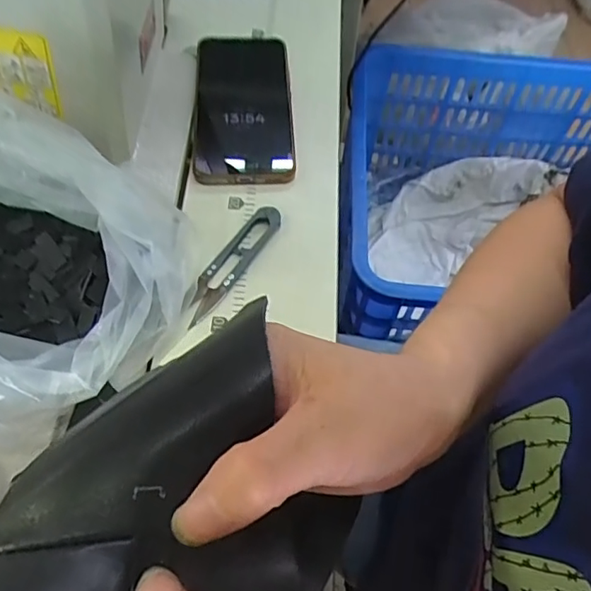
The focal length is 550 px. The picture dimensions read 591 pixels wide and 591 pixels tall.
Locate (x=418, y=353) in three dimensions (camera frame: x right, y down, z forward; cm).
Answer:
(5.2, 2.4, 23.0)

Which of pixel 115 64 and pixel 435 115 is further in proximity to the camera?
pixel 435 115

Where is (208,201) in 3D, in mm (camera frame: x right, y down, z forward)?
(-63, -69, 401)

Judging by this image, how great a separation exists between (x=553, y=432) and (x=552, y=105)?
31.55 inches

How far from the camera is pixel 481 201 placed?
3.202 feet

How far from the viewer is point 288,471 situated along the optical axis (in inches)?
6.57

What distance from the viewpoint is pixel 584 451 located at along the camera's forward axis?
17.7 cm

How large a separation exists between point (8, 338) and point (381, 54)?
63.7cm

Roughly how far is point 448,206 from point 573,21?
1.422 metres

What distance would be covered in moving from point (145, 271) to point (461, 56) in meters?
0.641

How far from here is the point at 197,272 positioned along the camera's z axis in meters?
0.355

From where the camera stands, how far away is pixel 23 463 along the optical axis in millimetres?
288

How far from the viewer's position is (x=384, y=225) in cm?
90.7

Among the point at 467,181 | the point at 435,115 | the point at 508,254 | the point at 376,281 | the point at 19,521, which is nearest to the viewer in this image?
the point at 19,521

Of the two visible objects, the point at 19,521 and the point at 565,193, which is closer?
the point at 19,521

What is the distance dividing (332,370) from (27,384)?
0.166m

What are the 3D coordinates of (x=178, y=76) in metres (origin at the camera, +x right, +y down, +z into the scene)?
(-0.098, -0.183, 0.458)

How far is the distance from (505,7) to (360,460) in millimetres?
2048

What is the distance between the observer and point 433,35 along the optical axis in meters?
1.638

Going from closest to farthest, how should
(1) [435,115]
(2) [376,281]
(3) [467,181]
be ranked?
(2) [376,281], (1) [435,115], (3) [467,181]

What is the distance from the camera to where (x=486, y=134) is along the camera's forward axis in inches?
34.80

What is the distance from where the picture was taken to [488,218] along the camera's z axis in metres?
0.972

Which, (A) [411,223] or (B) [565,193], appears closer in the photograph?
(B) [565,193]
